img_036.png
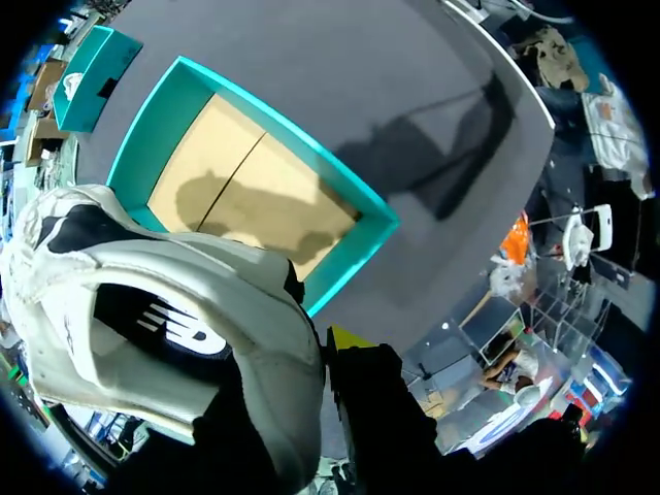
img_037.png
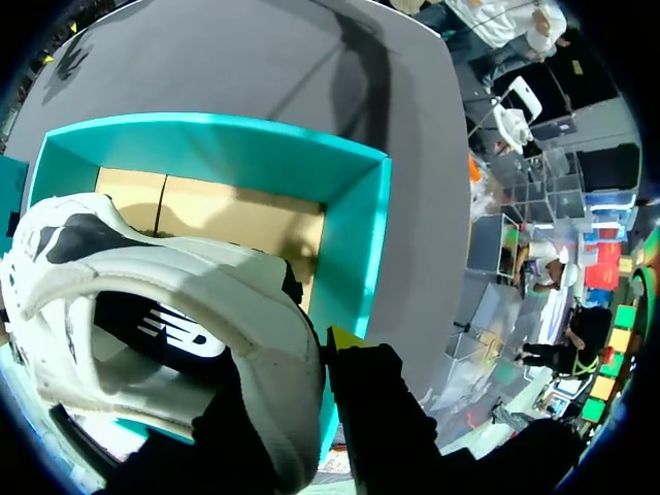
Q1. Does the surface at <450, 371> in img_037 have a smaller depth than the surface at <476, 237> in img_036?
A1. No.

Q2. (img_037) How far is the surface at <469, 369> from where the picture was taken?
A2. 43.3 in.

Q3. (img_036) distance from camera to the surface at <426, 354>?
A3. 54.8 in.

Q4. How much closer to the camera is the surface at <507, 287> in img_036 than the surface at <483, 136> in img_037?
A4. 11.6 in.

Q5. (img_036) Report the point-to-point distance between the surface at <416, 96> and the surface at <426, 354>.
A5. 65.8 in.

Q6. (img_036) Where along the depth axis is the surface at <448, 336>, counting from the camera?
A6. 53.3 in.

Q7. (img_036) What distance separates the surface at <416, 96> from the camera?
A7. 11.8 in.

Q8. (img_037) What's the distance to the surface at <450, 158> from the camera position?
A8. 13.1 in.

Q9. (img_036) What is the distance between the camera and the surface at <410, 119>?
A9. 12.3 in.

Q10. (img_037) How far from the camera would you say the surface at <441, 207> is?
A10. 12.9 in.

